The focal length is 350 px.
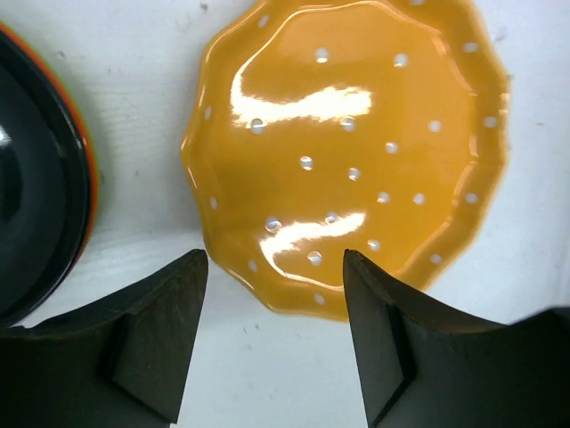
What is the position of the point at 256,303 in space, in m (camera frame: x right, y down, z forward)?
(-0.019, 0.052, 0.216)

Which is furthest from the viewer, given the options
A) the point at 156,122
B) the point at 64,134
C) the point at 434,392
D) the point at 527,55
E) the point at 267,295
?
the point at 527,55

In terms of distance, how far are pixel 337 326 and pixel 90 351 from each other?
0.650 feet

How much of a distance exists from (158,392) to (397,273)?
0.173 metres

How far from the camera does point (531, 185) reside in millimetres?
260

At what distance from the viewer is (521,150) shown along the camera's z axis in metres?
0.247

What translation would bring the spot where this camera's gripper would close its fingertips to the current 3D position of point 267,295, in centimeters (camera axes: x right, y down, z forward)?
(-0.5, 2.7, 4.6)

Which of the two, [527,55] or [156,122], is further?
[527,55]

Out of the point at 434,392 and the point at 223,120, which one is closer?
the point at 434,392

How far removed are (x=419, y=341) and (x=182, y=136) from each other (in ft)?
0.491

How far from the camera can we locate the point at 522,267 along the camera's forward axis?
0.282m

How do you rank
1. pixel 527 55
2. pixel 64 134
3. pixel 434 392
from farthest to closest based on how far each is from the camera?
pixel 527 55, pixel 64 134, pixel 434 392

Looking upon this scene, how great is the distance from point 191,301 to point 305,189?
9.5cm

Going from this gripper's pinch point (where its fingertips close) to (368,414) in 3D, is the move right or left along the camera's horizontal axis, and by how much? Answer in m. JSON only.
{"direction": "right", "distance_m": 0.031}

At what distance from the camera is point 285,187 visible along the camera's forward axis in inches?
7.59

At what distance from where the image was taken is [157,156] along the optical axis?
175mm

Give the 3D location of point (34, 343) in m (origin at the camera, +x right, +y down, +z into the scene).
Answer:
(-0.036, 0.018, 0.049)

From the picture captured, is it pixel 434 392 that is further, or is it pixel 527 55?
pixel 527 55

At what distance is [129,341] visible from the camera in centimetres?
7.7

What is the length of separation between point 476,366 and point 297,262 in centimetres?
15.9

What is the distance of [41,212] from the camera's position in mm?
147

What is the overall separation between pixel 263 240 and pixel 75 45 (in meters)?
0.129

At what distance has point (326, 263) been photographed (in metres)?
0.212

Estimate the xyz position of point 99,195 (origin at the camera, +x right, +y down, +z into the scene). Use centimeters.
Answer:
(-9.3, -1.1, 17.2)

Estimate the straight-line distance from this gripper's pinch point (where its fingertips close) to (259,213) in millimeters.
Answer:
48

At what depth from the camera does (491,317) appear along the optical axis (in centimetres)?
28.8

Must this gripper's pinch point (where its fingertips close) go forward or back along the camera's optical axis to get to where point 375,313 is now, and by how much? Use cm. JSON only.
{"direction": "back", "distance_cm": 5.2}
